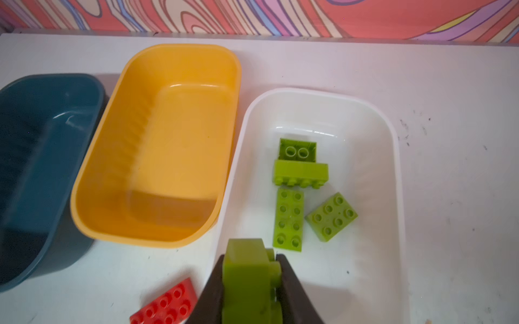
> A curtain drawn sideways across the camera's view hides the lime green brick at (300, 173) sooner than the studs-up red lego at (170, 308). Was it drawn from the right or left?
right
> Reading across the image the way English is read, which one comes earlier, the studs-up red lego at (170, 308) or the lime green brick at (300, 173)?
the studs-up red lego
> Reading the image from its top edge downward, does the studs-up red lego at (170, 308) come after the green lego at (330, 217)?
yes
